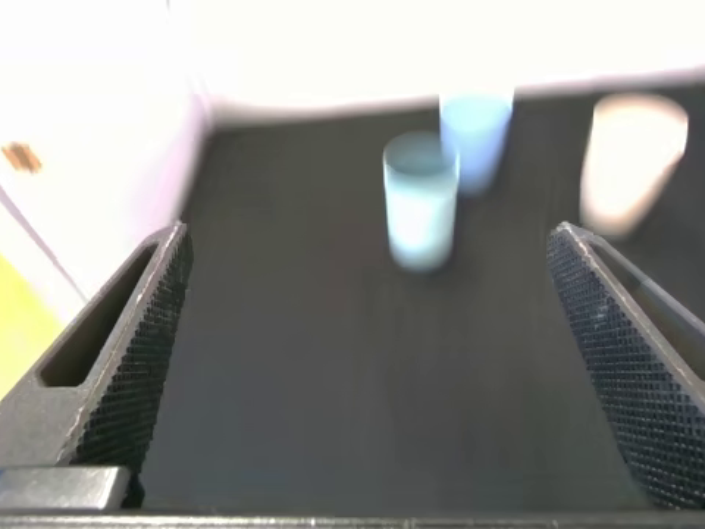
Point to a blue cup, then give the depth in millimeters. (475, 135), 513 mm
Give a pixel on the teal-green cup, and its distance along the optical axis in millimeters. (420, 202), 433 mm
